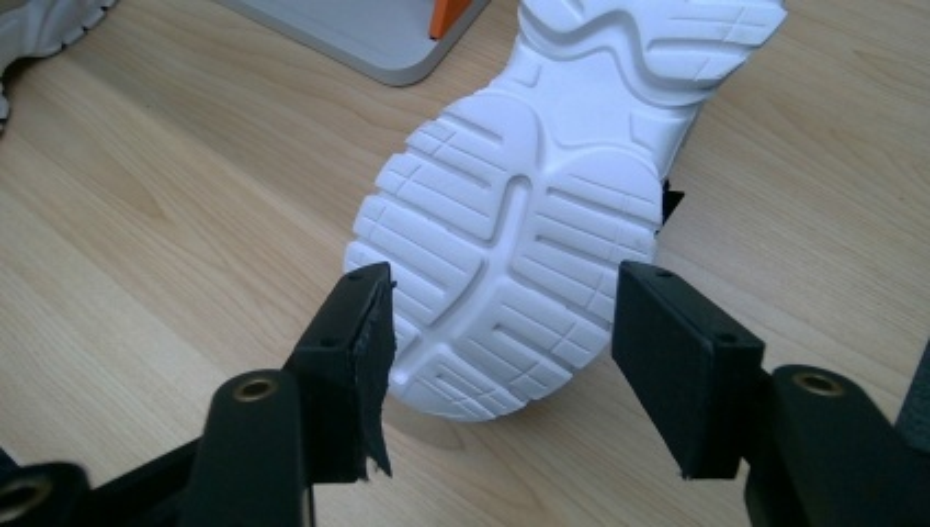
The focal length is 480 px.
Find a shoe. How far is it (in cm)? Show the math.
Location: (507, 214)
Opposite edges: (438, 118), (654, 235)
Span in pixels = sqrt((654 - 438)^2 + (235 - 118)^2) = 246 px
True span: about 8.1 cm
Distance = focal length * true span / span in pixels = 480 * 8.1 / 246 = 15.8 cm
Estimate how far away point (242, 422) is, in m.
0.061
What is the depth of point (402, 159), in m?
0.168
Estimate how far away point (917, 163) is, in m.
0.237
